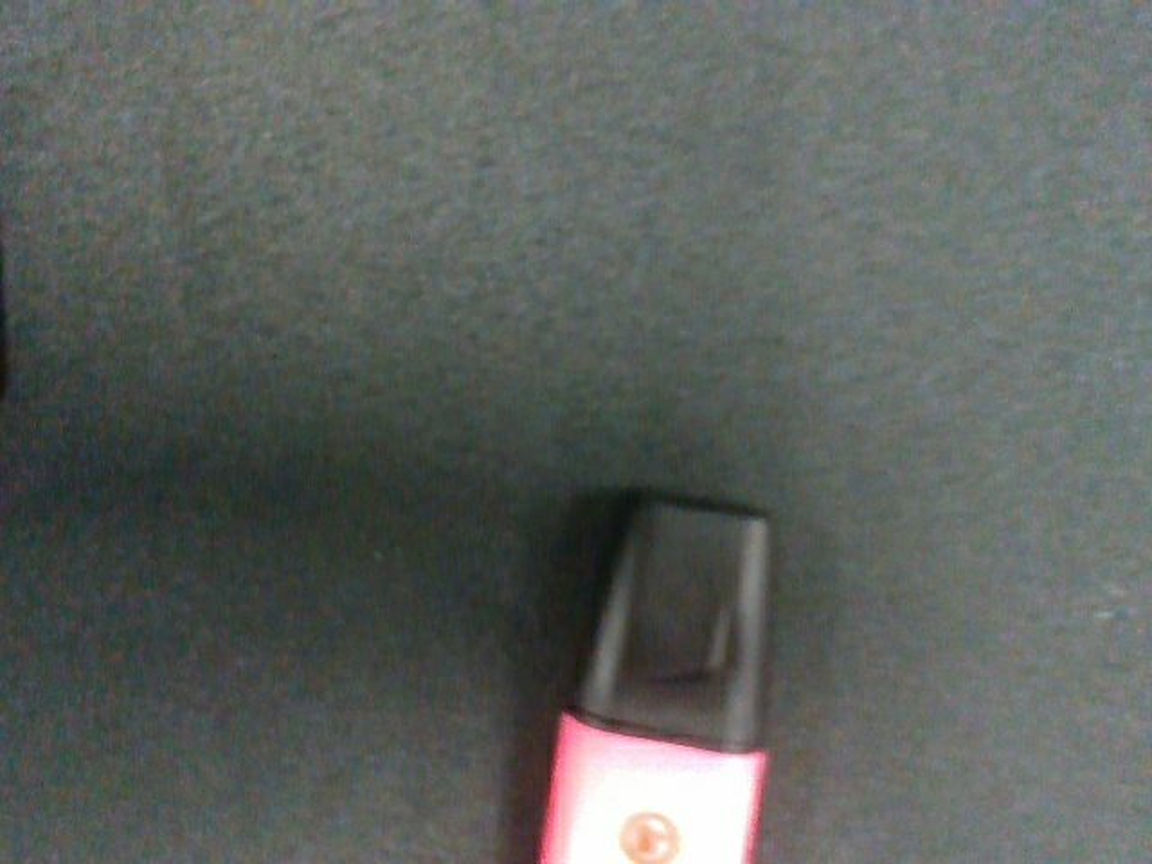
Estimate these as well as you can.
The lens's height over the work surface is 16 cm.
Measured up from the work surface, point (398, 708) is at 0 cm.
